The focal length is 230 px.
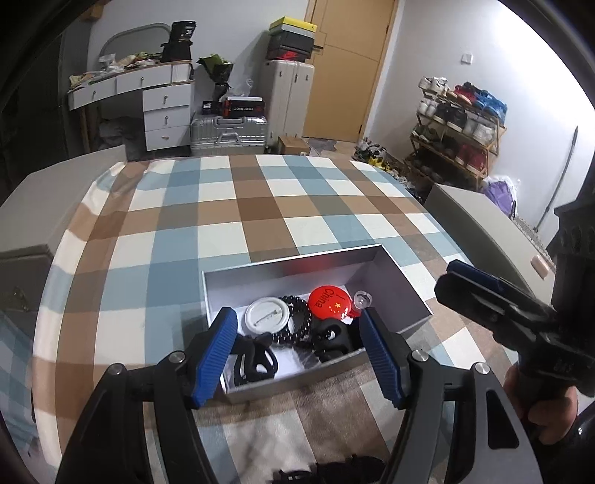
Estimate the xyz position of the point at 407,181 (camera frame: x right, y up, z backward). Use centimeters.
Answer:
(83.0, 55.6, -153.8)

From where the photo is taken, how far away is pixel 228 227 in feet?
1.005

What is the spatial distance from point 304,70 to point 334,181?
1.292 m

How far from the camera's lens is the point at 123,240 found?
0.252m

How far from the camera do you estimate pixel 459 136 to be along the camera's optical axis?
110.7 cm

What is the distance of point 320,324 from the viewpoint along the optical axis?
0.616ft

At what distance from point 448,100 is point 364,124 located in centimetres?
120.2

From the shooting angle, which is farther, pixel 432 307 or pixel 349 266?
pixel 432 307

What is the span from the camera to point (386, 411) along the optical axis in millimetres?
166

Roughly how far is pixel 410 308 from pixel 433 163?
1.659 m

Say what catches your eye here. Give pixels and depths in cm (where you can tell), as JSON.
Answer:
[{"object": "grey open box", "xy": [283, 270], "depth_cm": 20.3}, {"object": "checked tablecloth", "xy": [260, 209], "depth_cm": 35.0}, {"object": "red round badge", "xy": [329, 302], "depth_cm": 21.6}, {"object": "black bead bracelet", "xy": [298, 324]}, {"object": "white round badge", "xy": [267, 318], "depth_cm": 20.2}]

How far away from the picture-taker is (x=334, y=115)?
1995 millimetres

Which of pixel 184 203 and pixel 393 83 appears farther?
pixel 393 83

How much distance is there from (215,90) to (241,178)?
157.3cm

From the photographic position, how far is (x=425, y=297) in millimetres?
276

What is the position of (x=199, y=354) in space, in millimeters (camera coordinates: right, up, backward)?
(-37, -37, -74)

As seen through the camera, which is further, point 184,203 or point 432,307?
point 184,203

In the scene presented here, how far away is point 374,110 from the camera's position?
2013mm
